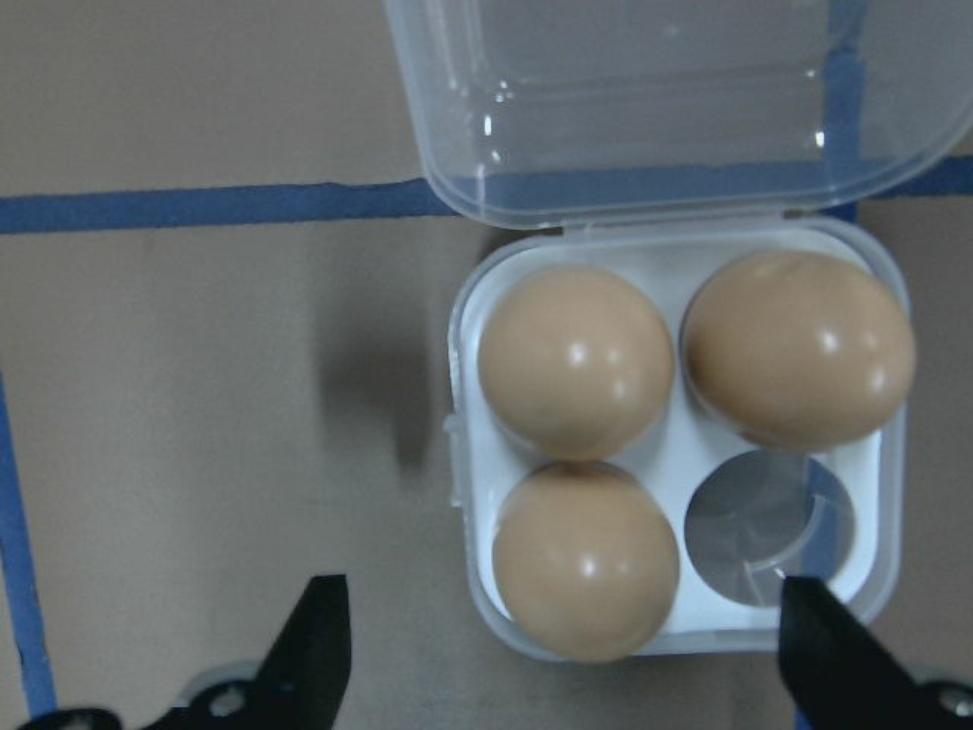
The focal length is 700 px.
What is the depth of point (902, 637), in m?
0.208
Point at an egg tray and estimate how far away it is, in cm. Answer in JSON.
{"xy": [666, 259], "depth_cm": 16.0}
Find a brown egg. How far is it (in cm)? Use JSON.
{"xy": [586, 554], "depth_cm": 14.6}
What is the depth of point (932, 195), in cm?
18.8
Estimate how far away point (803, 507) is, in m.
0.198
